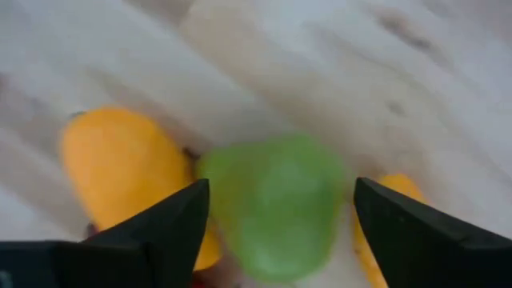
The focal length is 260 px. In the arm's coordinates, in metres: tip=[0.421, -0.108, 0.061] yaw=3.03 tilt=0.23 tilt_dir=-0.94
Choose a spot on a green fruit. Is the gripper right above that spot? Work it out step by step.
Green fruit: pixel (272, 209)
Spot straight below the gripper: (284, 175)
Error right in the picture ~ -0.004 m
Error up in the picture ~ -0.016 m
Picture right, in the arm's axes = (cos(yaw), sin(yaw)) = (cos(3.03), sin(3.03)) = (-0.994, 0.111)
Picture up, in the arm's axes = (-sin(yaw), cos(yaw)) = (-0.111, -0.994)
Move = error right * picture right + error up * picture up = -0.004 * (-0.994, 0.111) + (-0.016) * (-0.111, -0.994) = (0.006, 0.015) m
Goal = tip + move = (0.421, -0.108) + (0.006, 0.015) = (0.427, -0.093) m
Distance to move = sqrt(0.006**2 + 0.015**2) = 0.016 m
Lined up (within 0.02 m)? 0.016 < 0.02, so yes
